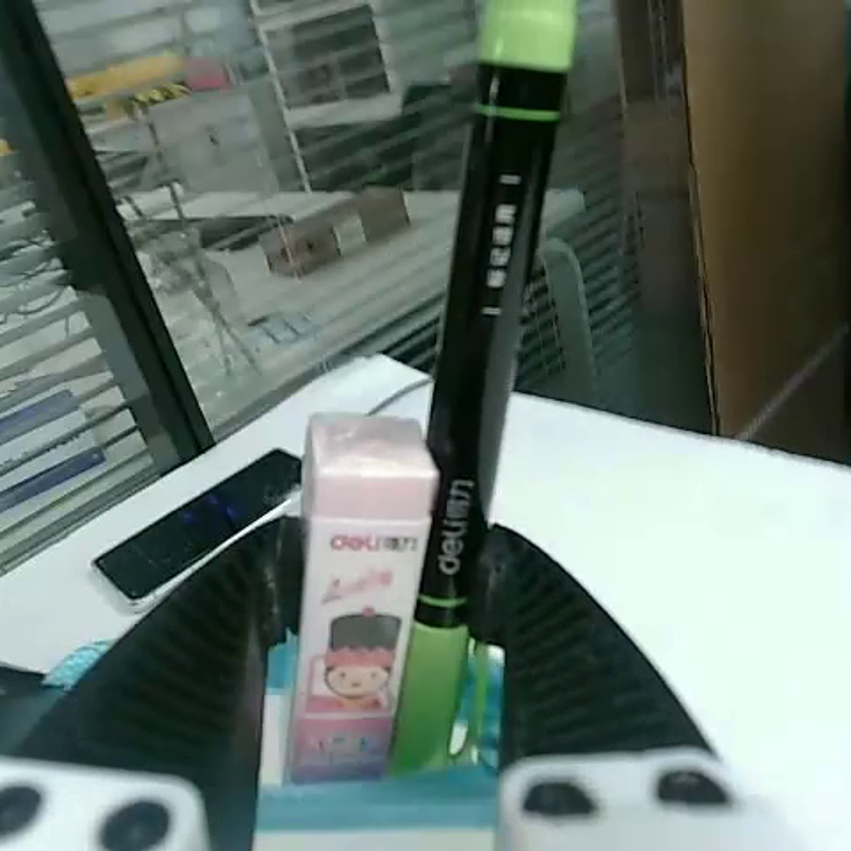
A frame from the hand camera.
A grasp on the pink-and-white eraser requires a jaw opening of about 19 mm.
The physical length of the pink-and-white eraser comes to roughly 65 mm.
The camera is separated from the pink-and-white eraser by 130 mm.
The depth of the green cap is 102 mm.
